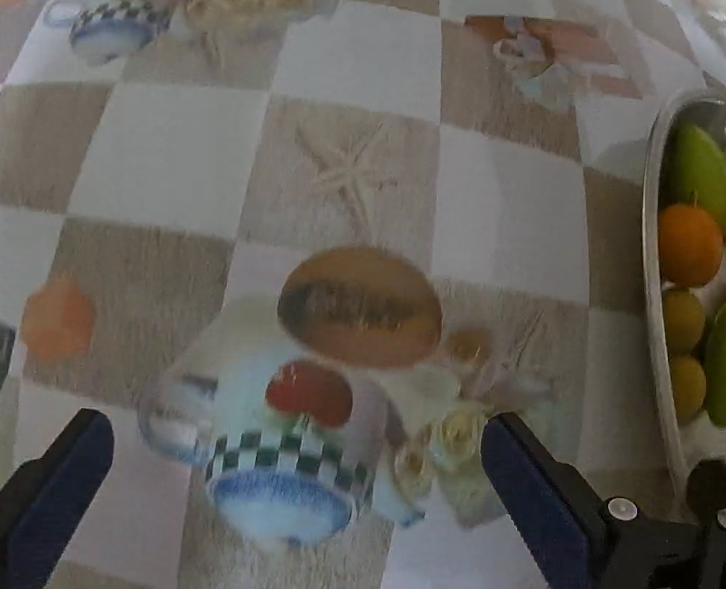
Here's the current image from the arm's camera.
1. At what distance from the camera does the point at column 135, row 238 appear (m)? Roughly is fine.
0.14
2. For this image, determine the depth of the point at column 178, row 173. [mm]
142
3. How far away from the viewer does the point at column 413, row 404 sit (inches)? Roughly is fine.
5
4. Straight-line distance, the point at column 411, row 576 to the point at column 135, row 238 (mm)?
149
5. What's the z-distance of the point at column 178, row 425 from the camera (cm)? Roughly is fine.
12
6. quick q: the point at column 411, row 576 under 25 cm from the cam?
Yes
